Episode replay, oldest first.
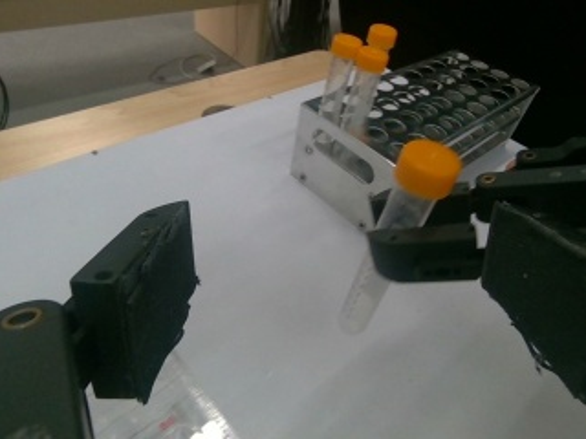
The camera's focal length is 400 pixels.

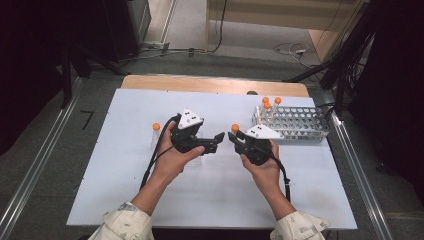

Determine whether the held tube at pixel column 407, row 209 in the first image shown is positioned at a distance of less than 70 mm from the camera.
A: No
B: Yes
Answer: A: No
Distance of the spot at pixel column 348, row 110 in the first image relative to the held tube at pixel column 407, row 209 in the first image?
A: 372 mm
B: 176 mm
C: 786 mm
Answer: B: 176 mm
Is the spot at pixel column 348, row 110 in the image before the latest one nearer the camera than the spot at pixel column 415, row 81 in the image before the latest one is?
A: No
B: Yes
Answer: B: Yes
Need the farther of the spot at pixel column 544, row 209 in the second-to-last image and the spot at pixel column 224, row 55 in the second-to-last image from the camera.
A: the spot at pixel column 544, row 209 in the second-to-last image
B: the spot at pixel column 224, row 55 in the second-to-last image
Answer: B: the spot at pixel column 224, row 55 in the second-to-last image
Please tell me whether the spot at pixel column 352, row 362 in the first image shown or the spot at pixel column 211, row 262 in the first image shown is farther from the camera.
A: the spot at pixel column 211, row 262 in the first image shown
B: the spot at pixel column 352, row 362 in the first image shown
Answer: A: the spot at pixel column 211, row 262 in the first image shown
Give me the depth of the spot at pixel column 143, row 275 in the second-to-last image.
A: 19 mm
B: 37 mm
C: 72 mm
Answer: C: 72 mm
